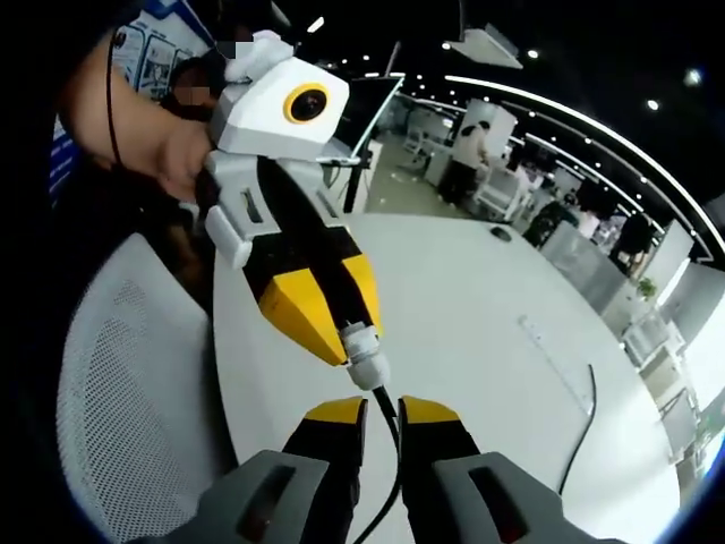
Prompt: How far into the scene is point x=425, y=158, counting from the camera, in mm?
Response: Depth: 4079 millimetres.

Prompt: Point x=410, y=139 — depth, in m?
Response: Approximately 4.278 metres.

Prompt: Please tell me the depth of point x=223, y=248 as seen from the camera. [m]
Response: The camera is 0.090 metres from point x=223, y=248.

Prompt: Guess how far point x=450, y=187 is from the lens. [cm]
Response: About 330.0 centimetres from the camera.

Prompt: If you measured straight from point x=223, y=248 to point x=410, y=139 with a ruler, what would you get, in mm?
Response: Approximately 5160 millimetres.

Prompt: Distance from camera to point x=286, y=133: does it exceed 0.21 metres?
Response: Nope.

